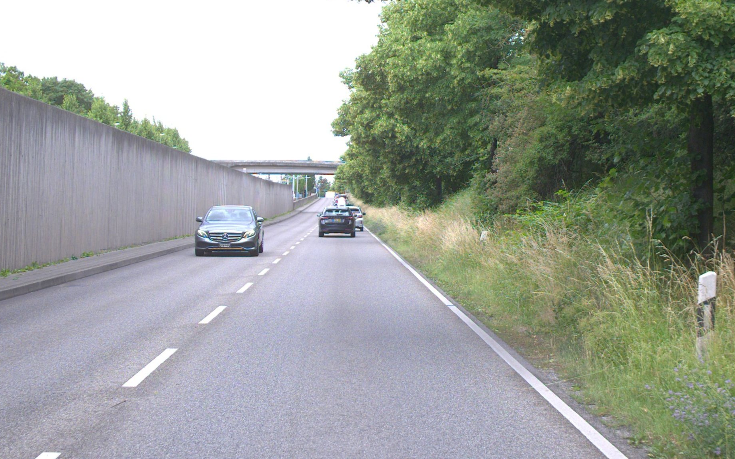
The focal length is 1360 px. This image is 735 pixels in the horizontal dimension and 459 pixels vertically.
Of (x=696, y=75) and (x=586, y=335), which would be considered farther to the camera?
(x=586, y=335)

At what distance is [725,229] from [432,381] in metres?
5.64

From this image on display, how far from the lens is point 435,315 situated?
19071mm

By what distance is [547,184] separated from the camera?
28.3 meters

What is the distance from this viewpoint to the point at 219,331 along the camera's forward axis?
16.2m

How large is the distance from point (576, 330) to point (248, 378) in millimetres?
4369

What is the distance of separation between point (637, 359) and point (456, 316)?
7530 mm

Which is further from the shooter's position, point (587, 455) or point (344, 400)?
point (344, 400)

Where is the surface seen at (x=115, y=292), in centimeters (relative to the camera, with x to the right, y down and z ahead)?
(-426, 105, 2307)

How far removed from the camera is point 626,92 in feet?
45.2

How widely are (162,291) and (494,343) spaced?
9547 millimetres

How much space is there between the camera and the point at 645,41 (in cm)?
1398

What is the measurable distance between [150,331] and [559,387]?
6.35 metres

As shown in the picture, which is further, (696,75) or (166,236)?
(166,236)

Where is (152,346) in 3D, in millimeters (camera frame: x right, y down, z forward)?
(-2277, 1228, 14457)

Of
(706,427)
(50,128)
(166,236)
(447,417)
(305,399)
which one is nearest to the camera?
(706,427)

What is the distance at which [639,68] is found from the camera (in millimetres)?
13272

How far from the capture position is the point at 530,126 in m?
31.5

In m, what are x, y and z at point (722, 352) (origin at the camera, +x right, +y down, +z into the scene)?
(2.40, 0.82, 9.24)

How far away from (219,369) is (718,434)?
5920mm

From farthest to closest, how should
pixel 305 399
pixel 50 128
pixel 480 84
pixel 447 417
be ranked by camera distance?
pixel 480 84, pixel 50 128, pixel 305 399, pixel 447 417

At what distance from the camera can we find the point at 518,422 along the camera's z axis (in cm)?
968

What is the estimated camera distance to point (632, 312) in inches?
498
